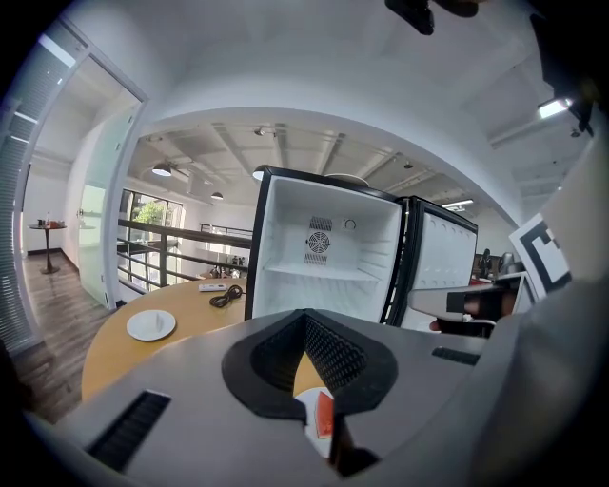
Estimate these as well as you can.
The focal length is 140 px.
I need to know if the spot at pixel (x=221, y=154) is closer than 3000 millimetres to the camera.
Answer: no
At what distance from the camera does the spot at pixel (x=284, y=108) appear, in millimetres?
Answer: 966 millimetres
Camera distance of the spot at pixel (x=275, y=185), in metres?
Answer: 0.347 metres
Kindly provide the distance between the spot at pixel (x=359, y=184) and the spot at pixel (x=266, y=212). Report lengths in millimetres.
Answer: 247 millimetres
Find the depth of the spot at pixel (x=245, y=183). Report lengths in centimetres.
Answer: 515.1 centimetres
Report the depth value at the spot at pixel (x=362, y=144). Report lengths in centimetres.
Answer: 292.1 centimetres
